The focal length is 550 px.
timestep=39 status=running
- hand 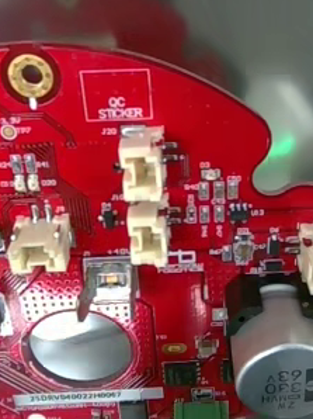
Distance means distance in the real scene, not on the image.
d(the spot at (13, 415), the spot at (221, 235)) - 7cm
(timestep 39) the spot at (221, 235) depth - 11cm
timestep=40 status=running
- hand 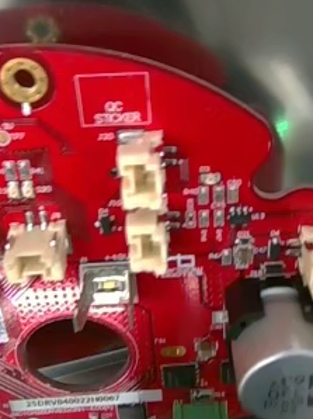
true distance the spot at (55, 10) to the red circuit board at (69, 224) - 3cm
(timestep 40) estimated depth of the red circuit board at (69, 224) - 8cm
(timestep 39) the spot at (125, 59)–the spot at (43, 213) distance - 3cm
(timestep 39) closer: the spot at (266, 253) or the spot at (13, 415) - the spot at (266, 253)
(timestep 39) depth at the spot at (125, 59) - 9cm
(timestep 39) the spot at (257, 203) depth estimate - 11cm
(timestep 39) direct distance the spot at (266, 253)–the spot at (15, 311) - 5cm
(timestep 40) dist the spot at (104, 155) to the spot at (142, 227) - 1cm
